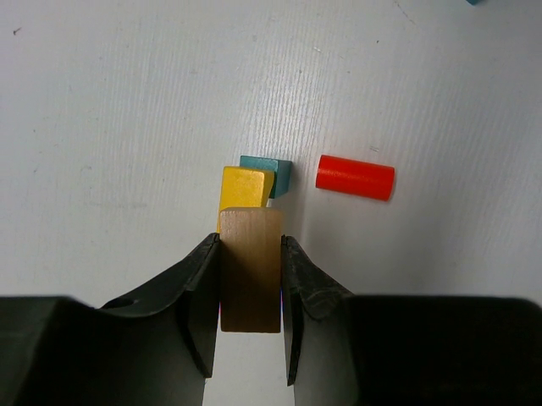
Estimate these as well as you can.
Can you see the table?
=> Yes
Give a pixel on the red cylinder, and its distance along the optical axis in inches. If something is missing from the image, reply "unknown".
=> x=354, y=178, 9 inches
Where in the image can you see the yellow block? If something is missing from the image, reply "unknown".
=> x=246, y=185
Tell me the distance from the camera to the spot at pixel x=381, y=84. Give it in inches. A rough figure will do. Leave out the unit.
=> 9
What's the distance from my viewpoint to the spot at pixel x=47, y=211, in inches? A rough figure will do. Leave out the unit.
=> 12
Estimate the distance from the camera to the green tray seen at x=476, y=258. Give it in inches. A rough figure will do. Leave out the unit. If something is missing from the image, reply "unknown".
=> unknown
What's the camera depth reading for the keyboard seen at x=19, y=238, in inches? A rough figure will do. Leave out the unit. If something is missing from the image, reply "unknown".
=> unknown
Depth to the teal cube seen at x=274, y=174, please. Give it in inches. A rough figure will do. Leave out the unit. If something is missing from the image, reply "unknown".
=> 8
